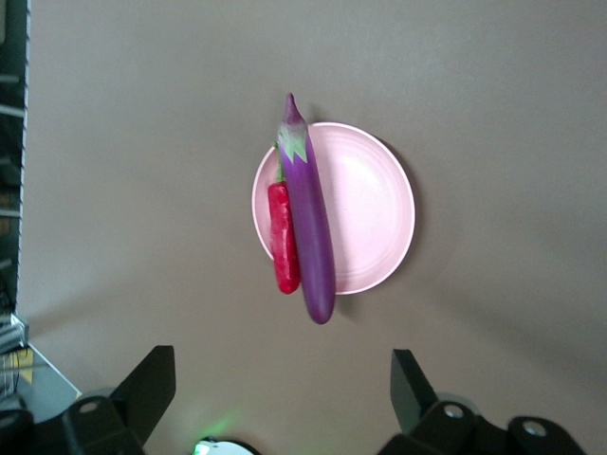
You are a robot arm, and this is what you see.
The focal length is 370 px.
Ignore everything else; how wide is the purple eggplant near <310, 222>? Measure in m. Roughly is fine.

0.04

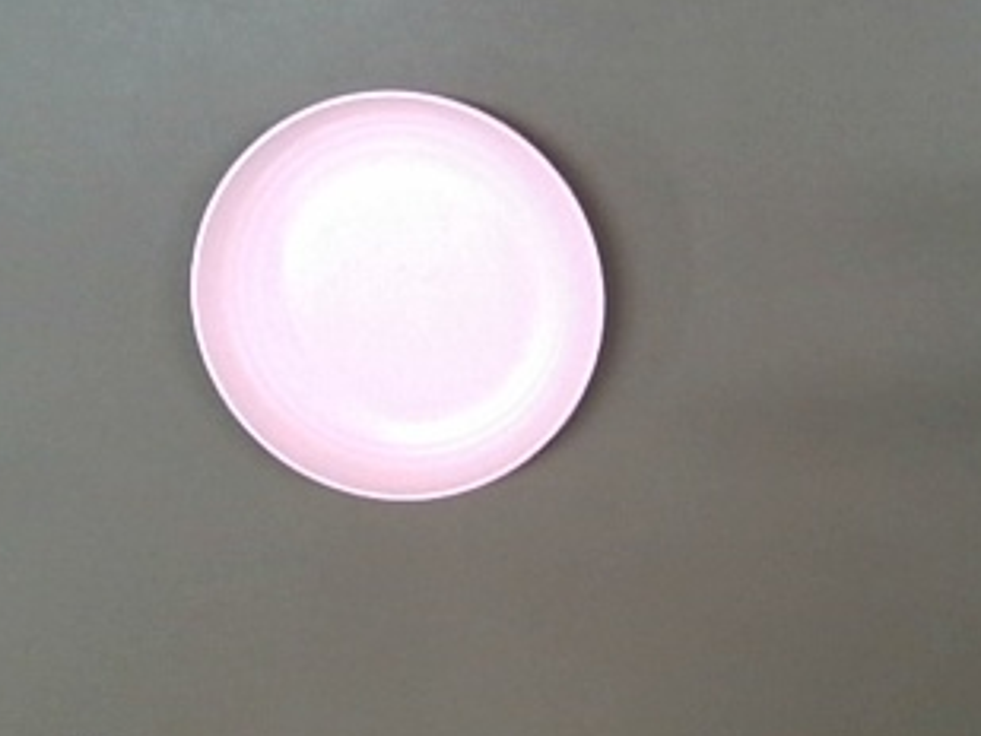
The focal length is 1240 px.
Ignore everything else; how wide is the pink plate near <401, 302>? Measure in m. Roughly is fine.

0.20

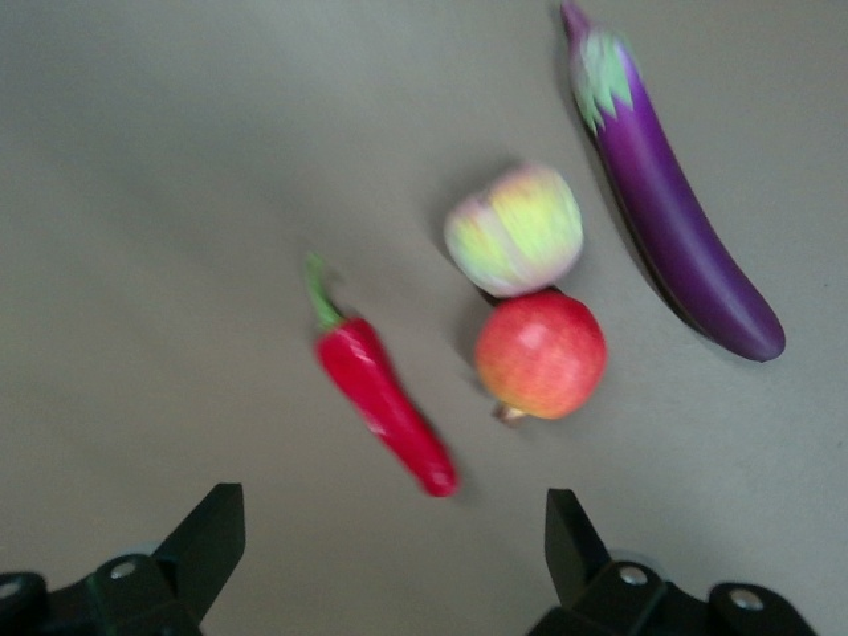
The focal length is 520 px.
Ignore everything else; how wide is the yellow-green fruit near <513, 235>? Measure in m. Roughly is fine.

0.07

